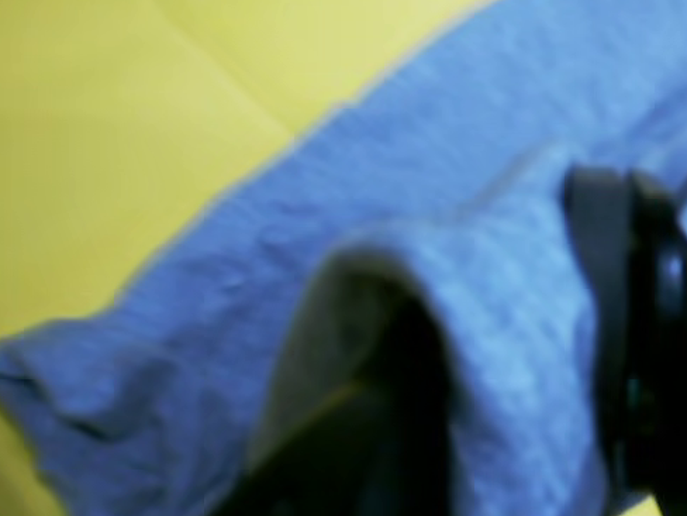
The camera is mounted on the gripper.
Q: distance between the spot at (278, 21) and the spot at (275, 251)? (Unit: centimeters) A rough figure will do. Leave out the unit. 12
Given the spot at (625, 253) and the spot at (278, 21), return the one closer to the camera. spot at (625, 253)
which one closer to camera, the spot at (584, 206) or the spot at (148, 372)? spot at (584, 206)
Judging from the image, how far is the spot at (625, 253) from the spot at (584, 206)? (Unit: centimeters) A rough figure will do. Leave out the unit. 1
Relative to the camera, is the spot at (332, 451) nearer than the spot at (423, 121)? Yes
Tell me the distance from the viewpoint to the spot at (275, 251). (Unit: centimeters) A rough figure will do. Leave out the unit. 35
Roughly how far is the spot at (423, 121) from the spot at (148, 372) in the actual scene? (Unit: centimeters) A rough figure will do. Leave out the unit. 16
